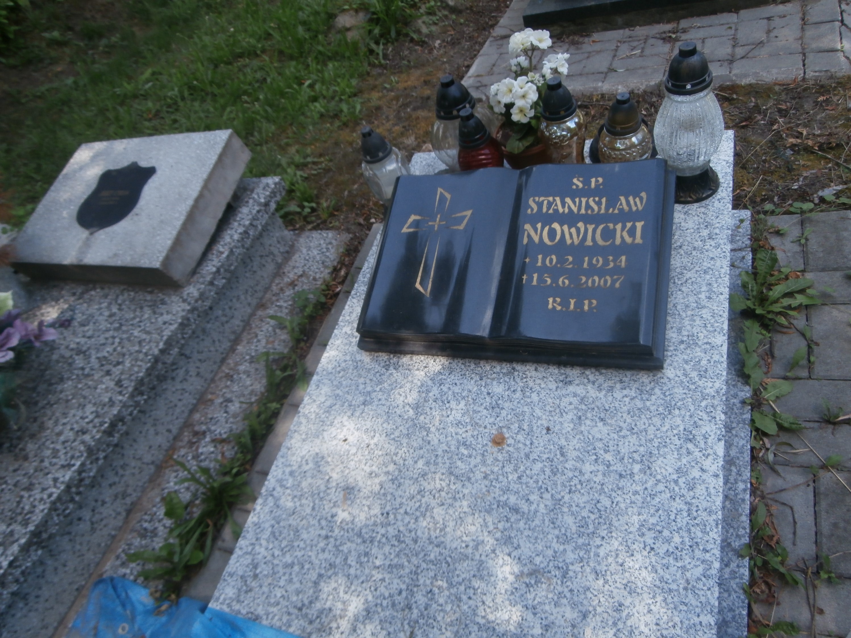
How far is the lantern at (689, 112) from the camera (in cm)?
115.8
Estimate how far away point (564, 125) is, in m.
1.243
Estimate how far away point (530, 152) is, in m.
1.387
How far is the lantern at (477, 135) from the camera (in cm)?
138.7
